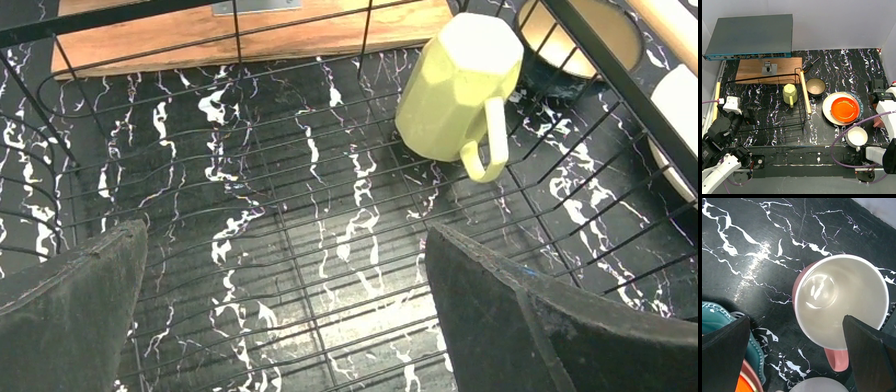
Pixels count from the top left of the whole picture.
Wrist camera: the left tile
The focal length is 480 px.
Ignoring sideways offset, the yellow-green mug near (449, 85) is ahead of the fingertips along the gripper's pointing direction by one hundred ninety-nine millimetres.
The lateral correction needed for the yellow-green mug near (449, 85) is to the right.
